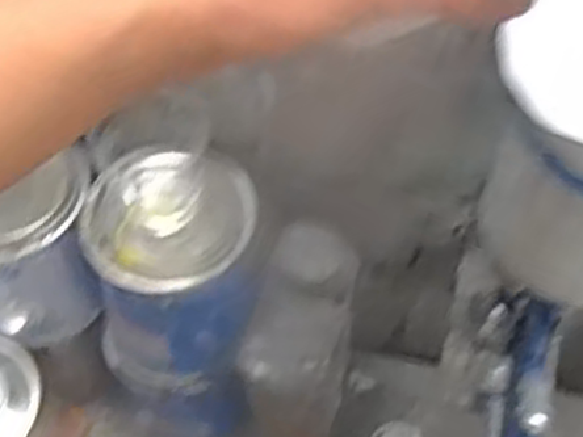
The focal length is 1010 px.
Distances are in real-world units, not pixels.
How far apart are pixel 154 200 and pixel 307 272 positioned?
11.8 centimetres

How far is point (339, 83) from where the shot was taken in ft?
1.976

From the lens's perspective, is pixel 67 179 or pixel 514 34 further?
pixel 67 179

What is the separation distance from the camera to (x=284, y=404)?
0.710 m

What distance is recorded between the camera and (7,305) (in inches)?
27.91

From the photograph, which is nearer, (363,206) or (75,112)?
(75,112)

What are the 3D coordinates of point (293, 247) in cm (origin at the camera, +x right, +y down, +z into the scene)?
(0.1, 2.0, 70.6)

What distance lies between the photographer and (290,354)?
67.7 centimetres

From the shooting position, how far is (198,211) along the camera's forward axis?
63.9cm

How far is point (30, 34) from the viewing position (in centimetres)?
24.7

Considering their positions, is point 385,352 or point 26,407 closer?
point 26,407

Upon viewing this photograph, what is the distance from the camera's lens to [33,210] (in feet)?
2.140

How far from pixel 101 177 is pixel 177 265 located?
0.254ft

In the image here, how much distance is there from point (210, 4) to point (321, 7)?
32 mm

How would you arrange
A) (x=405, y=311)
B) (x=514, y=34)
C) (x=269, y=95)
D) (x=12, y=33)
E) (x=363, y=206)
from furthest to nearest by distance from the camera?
1. (x=405, y=311)
2. (x=363, y=206)
3. (x=269, y=95)
4. (x=514, y=34)
5. (x=12, y=33)

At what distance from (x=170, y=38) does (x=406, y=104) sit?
35.4cm

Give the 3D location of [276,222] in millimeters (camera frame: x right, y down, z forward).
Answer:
(-11, 3, 709)

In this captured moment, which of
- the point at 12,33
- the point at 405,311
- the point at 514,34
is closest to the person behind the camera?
the point at 12,33

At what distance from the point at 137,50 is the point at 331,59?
1.106 ft

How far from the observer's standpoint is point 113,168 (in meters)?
0.653

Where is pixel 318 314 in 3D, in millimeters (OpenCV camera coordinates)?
(18, 64, 683)

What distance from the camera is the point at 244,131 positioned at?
0.657 m

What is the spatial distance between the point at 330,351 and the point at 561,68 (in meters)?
0.356
